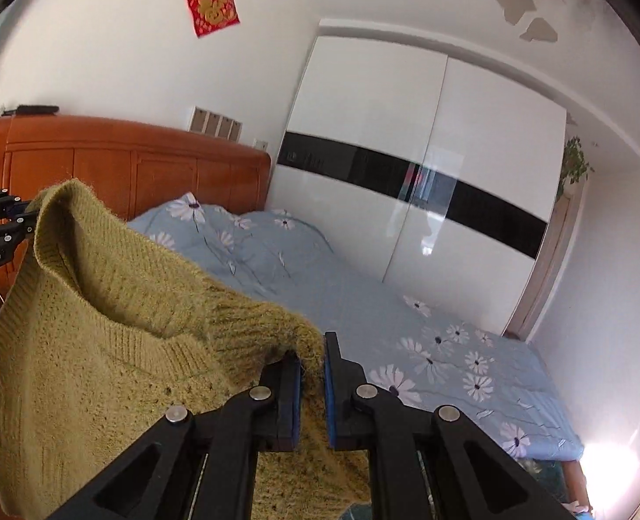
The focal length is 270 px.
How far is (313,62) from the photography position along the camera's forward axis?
1.769 meters

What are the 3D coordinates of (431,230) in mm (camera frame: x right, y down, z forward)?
(767, -209, 1727)

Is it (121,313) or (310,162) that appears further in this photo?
(310,162)

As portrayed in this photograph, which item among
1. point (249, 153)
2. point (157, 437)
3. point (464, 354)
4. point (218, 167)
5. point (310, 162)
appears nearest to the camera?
point (157, 437)

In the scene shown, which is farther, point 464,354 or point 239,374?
point 464,354

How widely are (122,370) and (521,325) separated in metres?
3.952

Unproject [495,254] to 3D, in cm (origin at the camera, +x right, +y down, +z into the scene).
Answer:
(122.1, -5.3, 158.4)

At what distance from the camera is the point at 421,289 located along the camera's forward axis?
181.2cm

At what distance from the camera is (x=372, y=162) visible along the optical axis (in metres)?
1.781

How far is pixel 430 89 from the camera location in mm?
1518

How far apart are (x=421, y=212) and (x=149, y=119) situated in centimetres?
170.5

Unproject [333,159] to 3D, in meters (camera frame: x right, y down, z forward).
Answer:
(0.105, -0.736, 1.876)

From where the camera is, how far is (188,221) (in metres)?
0.957

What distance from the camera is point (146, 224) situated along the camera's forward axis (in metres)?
0.847

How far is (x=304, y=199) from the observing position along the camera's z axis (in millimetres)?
2007

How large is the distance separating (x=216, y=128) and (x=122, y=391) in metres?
1.581

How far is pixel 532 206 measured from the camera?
1.417 m

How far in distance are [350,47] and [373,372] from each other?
2.221 m

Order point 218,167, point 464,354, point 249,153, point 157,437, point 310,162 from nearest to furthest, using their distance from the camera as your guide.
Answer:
point 157,437 → point 464,354 → point 218,167 → point 249,153 → point 310,162

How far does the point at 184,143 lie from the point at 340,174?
1.129m

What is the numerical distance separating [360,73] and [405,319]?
5.745 feet

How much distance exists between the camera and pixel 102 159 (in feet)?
2.273

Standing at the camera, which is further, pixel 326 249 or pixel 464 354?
pixel 326 249
